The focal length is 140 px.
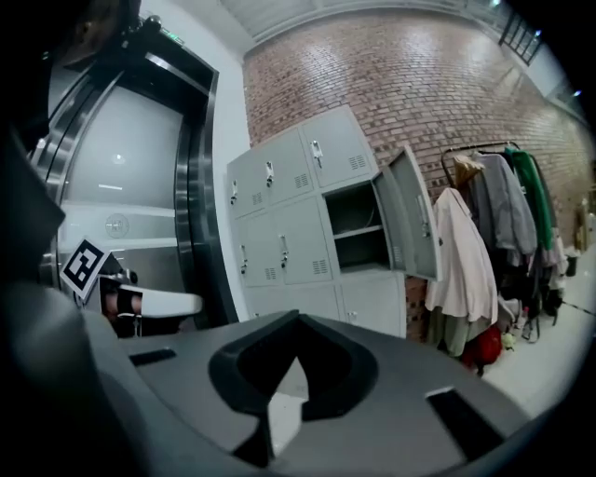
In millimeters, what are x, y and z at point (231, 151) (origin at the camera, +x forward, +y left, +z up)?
(1110, 612, 780)

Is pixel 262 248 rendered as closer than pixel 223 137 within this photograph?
Yes

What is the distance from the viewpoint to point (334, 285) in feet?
2.098

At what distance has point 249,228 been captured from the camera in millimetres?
833

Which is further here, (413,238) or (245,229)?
(245,229)

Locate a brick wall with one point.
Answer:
(419,85)

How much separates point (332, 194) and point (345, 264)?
0.534 m

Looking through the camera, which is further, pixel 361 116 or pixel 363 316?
pixel 361 116

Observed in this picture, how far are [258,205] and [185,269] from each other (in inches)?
24.25

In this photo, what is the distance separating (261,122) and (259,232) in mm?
1396

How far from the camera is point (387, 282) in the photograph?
0.549 m

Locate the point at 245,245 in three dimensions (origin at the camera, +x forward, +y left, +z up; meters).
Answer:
(0.847, 0.329, -0.059)

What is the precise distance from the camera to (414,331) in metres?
0.790

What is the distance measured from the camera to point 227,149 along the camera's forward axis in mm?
1065

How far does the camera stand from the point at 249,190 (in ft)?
2.737

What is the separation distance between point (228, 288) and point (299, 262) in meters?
0.457

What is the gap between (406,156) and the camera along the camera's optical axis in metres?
0.328

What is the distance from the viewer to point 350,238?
954 millimetres
